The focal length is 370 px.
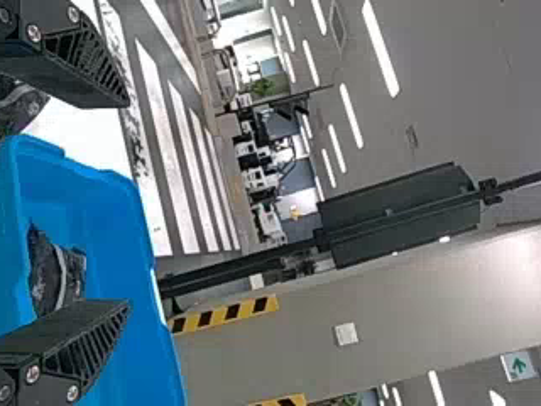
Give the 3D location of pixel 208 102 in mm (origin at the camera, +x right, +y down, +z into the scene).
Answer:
(-1183, -1925, 6972)

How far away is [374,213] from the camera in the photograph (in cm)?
171.4

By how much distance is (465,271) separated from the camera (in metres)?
2.335

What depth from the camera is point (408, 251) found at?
8.887ft

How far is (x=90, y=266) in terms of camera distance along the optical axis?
464 millimetres

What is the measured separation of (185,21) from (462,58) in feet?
19.374

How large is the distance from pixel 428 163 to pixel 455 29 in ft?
5.226

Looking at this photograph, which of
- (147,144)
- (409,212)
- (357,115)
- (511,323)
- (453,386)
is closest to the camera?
(409,212)

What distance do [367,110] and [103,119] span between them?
589.1 centimetres

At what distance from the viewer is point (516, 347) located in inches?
88.79

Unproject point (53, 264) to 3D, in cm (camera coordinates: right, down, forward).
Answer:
(-20.6, 5.8, 34.0)

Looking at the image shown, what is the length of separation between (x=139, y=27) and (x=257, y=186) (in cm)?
623.7

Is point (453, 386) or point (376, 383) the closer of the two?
point (376, 383)

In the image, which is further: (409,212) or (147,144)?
(147,144)

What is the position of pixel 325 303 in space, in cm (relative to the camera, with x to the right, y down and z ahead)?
(35.2, 64.8, 237.7)

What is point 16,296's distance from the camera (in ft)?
0.854

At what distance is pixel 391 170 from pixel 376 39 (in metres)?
1.880

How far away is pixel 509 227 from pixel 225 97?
6.720m

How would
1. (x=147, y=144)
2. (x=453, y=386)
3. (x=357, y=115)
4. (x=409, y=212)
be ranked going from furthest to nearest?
(x=357, y=115) → (x=453, y=386) → (x=147, y=144) → (x=409, y=212)

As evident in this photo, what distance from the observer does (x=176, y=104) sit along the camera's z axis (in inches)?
184.45

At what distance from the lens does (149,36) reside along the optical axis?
424.0 centimetres

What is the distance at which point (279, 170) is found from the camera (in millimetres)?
10011

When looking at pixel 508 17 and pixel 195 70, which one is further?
pixel 195 70
